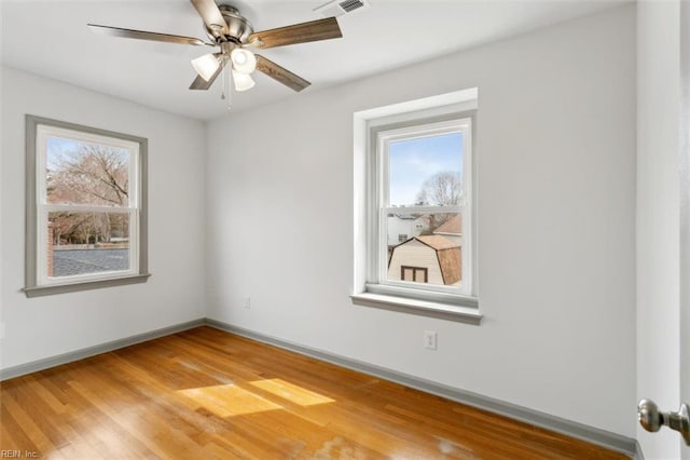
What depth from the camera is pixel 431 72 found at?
266cm

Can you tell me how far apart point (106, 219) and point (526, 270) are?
3.93m

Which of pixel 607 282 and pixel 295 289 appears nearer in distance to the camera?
pixel 607 282

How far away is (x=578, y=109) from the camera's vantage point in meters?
2.10

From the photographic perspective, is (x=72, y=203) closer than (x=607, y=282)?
No

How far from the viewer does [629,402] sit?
77.8 inches

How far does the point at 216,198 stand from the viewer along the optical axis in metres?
4.23

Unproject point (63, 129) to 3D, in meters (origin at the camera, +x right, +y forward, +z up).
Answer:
(-2.62, 3.18, 0.94)

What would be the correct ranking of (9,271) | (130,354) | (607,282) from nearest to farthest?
(607,282)
(9,271)
(130,354)

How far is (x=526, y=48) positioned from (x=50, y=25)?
3126mm

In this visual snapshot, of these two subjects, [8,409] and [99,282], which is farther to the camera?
[99,282]

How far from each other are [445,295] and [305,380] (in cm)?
136

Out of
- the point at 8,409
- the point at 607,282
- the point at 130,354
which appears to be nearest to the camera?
the point at 607,282

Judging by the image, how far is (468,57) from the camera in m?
2.49

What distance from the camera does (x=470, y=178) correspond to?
275cm

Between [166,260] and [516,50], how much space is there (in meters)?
3.99

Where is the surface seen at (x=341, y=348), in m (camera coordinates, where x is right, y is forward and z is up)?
(-0.03, 3.17, -1.09)

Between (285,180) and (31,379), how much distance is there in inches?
108

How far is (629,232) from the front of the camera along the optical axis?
6.44 ft

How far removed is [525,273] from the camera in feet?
7.51

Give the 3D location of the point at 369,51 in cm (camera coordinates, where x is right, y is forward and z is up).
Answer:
(18, 252, 131)

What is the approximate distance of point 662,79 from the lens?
4.61ft

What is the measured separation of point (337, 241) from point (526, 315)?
1638 millimetres
